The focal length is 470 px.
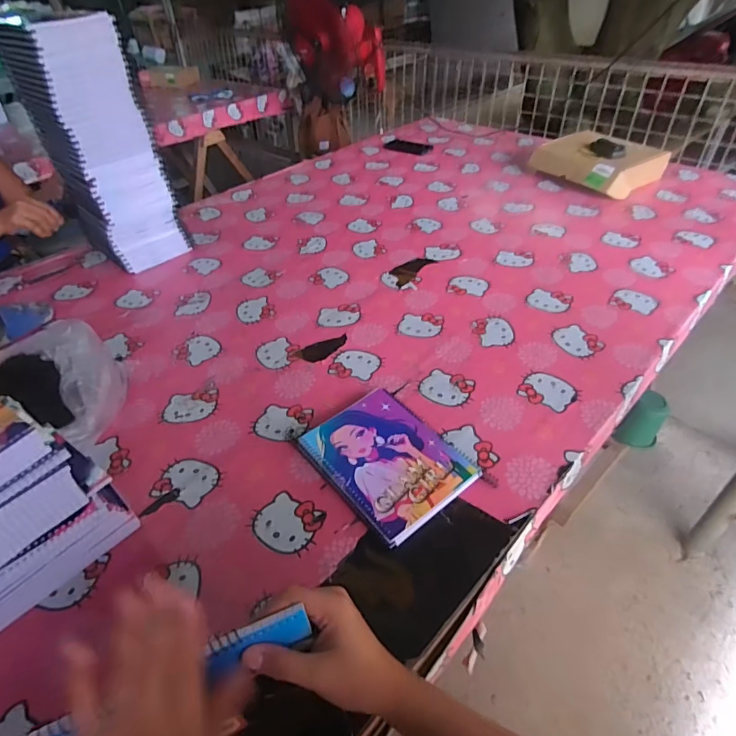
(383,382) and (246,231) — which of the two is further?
(246,231)

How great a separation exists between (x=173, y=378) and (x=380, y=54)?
1.889m

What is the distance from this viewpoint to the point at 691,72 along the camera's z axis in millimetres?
1351

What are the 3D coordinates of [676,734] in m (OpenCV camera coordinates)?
(0.753, 0.894, 1.136)

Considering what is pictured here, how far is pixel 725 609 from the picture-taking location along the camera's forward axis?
52.61 inches

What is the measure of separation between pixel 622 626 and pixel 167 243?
5.200 feet

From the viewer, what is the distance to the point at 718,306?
1.494 metres

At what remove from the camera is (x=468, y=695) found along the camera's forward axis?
1181mm

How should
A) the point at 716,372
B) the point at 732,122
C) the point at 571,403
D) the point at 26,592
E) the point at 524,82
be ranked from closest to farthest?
the point at 26,592 < the point at 571,403 < the point at 732,122 < the point at 716,372 < the point at 524,82

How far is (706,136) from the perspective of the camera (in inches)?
55.60

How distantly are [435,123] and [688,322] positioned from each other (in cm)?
141.3

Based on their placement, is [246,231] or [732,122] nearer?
[246,231]

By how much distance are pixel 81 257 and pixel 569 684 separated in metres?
1.655

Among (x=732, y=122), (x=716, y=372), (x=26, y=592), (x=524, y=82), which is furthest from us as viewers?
(x=524, y=82)

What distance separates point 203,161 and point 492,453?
8.226 ft

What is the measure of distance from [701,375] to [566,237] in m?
0.875

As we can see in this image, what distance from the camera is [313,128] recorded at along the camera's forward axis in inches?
96.62

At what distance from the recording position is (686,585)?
4.542 ft

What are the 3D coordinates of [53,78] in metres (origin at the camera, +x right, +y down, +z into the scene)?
(-0.579, -0.533, 0.856)

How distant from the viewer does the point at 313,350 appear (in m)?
0.836

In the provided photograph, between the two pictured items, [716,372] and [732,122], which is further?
[716,372]

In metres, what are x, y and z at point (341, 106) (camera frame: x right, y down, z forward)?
(-0.135, -1.321, 2.347)

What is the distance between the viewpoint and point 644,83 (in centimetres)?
142.6
